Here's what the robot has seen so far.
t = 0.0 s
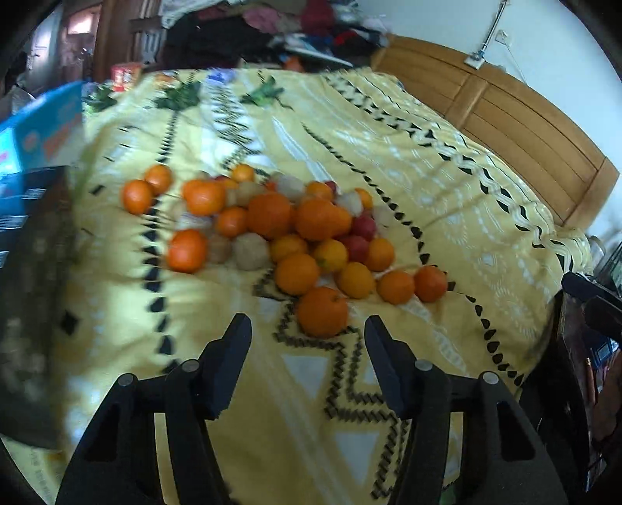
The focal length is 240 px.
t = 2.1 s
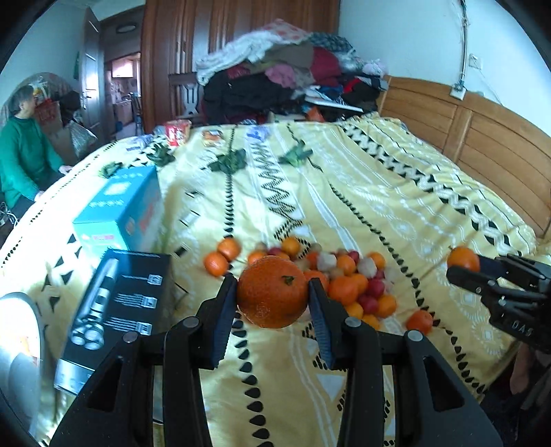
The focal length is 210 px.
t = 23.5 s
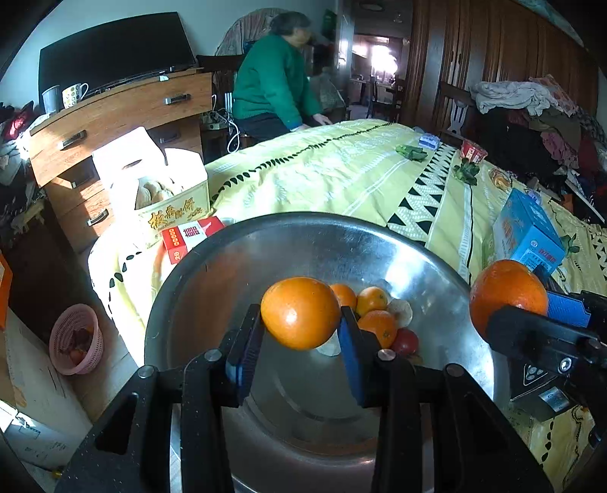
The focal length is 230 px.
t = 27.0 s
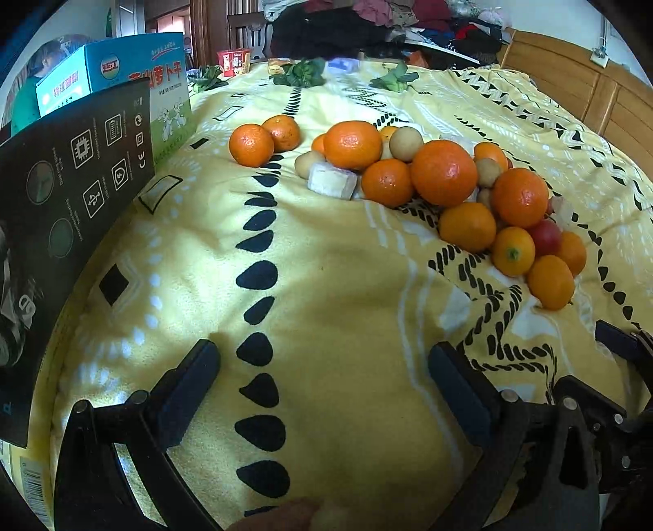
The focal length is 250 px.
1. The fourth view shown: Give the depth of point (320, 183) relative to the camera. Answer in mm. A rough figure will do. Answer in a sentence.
Point (320, 183) sits about 162mm away.
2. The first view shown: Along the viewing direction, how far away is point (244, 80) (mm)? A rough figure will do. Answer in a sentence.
I'd say 759mm.
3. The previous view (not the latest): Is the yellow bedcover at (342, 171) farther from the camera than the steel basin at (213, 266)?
Yes
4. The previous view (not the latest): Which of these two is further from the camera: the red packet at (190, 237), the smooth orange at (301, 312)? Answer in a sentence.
The red packet is further away.
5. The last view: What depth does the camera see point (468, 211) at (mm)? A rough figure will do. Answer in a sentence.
It's 134mm away.
